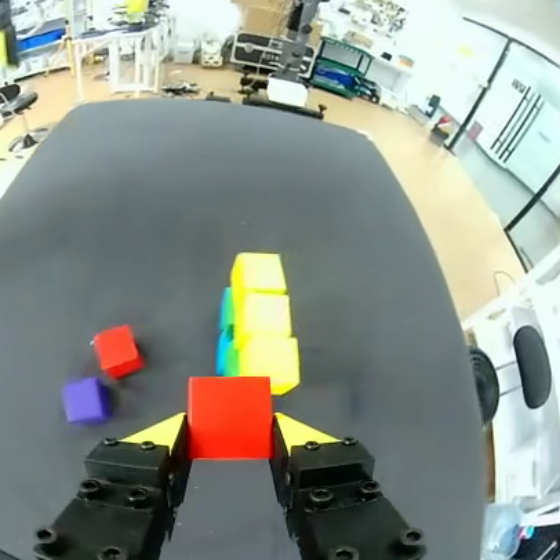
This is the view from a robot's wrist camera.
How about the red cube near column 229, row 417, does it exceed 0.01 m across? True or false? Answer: true
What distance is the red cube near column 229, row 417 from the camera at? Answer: 10.0 cm
